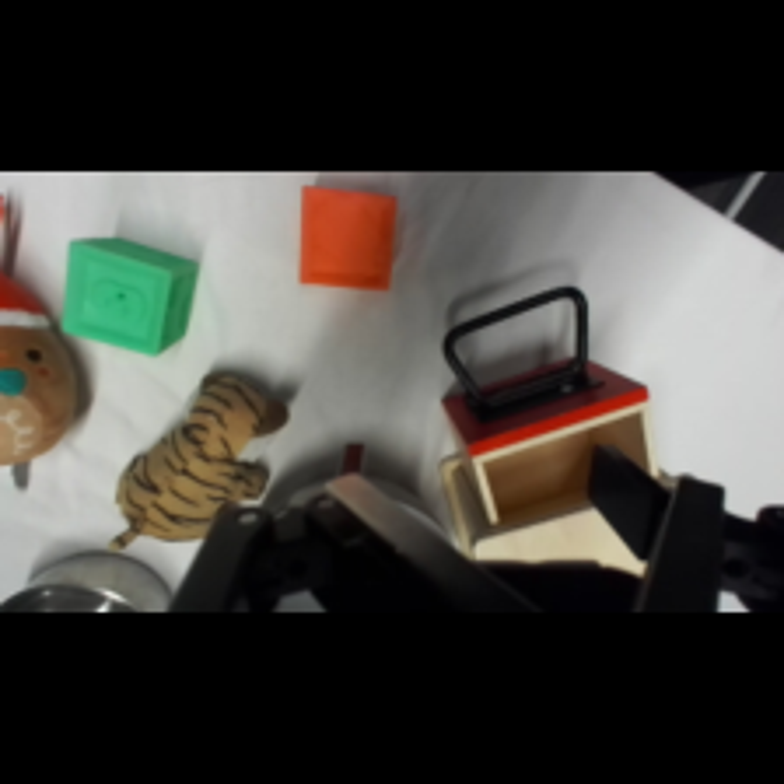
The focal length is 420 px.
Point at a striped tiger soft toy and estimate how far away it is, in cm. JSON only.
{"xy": [194, 453], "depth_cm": 28.3}
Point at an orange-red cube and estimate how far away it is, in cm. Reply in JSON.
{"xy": [348, 236], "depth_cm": 25.4}
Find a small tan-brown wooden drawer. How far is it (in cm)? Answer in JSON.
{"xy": [544, 463], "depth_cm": 35.6}
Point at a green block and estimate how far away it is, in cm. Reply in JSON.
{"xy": [127, 292], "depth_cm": 25.4}
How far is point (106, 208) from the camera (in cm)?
27.7
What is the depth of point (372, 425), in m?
0.35
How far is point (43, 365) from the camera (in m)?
0.27
